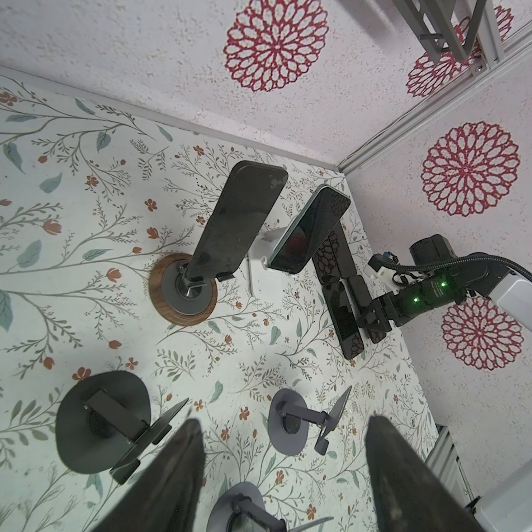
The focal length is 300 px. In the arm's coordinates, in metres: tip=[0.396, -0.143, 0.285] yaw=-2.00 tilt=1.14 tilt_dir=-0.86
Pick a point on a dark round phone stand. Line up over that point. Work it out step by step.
Dark round phone stand: pixel (103, 429)
Spot straight below the gripper: (80, 441)
Offset right in the picture ≈ 0.016 m
Offset up in the picture ≈ 0.009 m
Picture right, in the arm's axes = (cos(yaw), sin(yaw)) = (cos(-2.00), sin(-2.00)) = (-0.416, -0.909)
Picture up, in the arm's axes = (-sin(yaw), cos(yaw)) = (0.909, -0.416)
Move = offset right × picture right + offset up × picture up = 0.016 × (-0.416, -0.909) + 0.009 × (0.909, -0.416) = (0.002, -0.018) m
Goal = tip + move = (0.396, -0.143) + (0.002, -0.018) = (0.398, -0.161) m
Distance to move = √(0.002² + (-0.018)²) = 0.018 m
Lined up to begin with (within 0.02 m)? 0.018 < 0.02, so yes
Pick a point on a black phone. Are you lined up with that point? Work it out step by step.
Black phone: pixel (256, 181)
Spot straight below the gripper: (80, 441)
Offset right in the picture ≈ 0.050 m
Offset up in the picture ≈ 0.200 m
Picture right, in the arm's axes = (cos(yaw), sin(yaw)) = (cos(-2.00), sin(-2.00)) = (-0.416, -0.909)
Picture up, in the arm's axes = (-sin(yaw), cos(yaw)) = (0.909, -0.416)
Move = offset right × picture right + offset up × picture up = 0.050 × (-0.416, -0.909) + 0.200 × (0.909, -0.416) = (0.161, -0.129) m
Goal = tip + move = (0.396, -0.143) + (0.161, -0.129) = (0.557, -0.272) m
Distance to move = √(0.161² + (-0.129)²) = 0.206 m
Lined up (within 0.02 m)? 0.206 ≥ 0.02, so no
